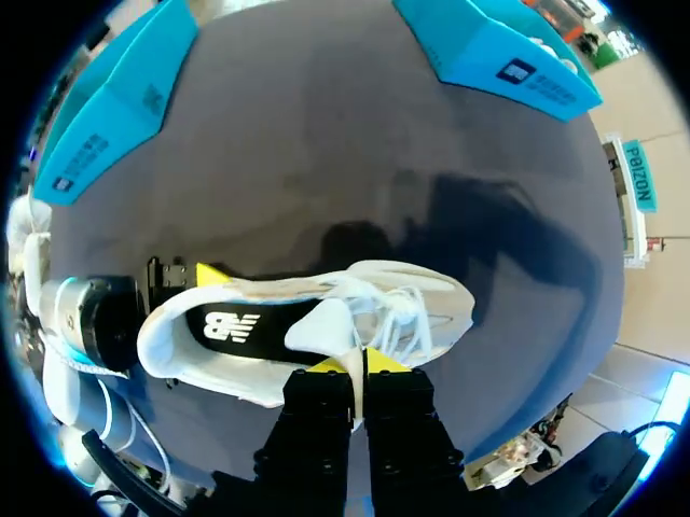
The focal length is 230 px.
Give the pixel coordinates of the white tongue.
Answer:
[322, 322]

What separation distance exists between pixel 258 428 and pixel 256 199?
0.929 feet

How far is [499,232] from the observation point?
0.816ft

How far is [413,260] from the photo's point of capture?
0.23 metres

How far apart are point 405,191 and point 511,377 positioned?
0.32m

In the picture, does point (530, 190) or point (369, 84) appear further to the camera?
point (530, 190)

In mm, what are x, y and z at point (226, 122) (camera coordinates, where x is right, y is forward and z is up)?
(-162, 200, 173)

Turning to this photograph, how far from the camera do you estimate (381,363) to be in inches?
3.89

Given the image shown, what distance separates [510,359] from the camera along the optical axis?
259 mm

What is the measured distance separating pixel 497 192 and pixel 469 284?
12.9cm

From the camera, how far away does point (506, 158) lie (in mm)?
248

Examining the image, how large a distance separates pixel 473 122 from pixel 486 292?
23.2 cm

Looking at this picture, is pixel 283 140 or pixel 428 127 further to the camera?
pixel 428 127

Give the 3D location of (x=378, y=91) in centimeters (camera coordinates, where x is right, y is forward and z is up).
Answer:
(2.3, 22.2, 21.7)

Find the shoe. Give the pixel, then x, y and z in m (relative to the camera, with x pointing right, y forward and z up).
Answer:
[431, 307], at (0.059, 0.178, -0.035)

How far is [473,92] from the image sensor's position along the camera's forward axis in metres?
0.24

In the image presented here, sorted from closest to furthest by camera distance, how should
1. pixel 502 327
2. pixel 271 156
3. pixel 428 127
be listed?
pixel 271 156 < pixel 428 127 < pixel 502 327

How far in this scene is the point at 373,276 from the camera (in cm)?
19.1

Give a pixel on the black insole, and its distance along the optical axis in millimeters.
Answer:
(232,329), 176 millimeters

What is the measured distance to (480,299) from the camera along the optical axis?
248 mm
